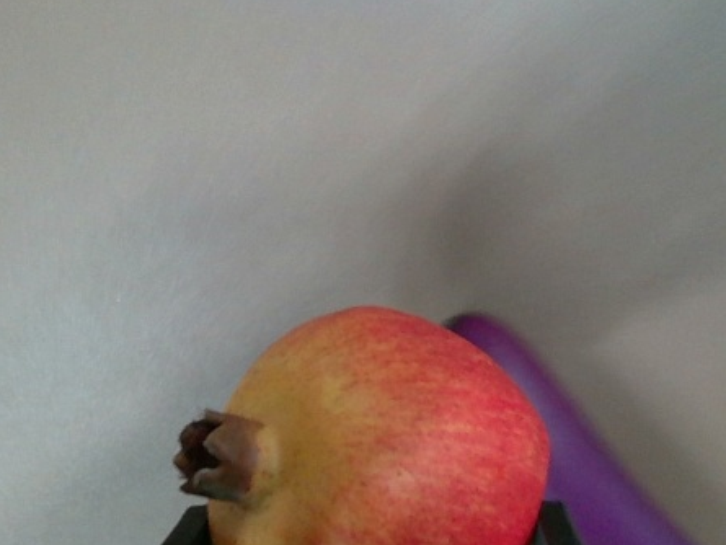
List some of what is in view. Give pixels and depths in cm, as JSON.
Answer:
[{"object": "red-orange pomegranate", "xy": [382, 478], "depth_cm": 11.1}]

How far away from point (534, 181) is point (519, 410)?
10.5cm

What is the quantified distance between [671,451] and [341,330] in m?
0.171

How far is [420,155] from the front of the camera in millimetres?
215

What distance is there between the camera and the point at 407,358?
0.125 m

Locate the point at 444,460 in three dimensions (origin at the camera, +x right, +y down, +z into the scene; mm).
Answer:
(15, 35, 114)

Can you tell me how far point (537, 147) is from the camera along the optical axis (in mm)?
209

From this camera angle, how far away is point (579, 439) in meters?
0.179

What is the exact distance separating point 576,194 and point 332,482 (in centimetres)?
14.1

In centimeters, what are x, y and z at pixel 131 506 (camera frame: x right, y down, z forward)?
(-9.7, 9.9, 27.1)

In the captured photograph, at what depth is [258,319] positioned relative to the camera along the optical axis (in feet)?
0.790

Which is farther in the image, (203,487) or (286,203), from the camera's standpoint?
(286,203)

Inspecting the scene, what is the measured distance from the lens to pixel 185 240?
23.6 cm

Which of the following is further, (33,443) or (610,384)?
(33,443)

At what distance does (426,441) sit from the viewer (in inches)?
4.50

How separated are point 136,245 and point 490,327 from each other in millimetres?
132

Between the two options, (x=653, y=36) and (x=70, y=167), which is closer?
(x=653, y=36)

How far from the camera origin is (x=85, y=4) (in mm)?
214
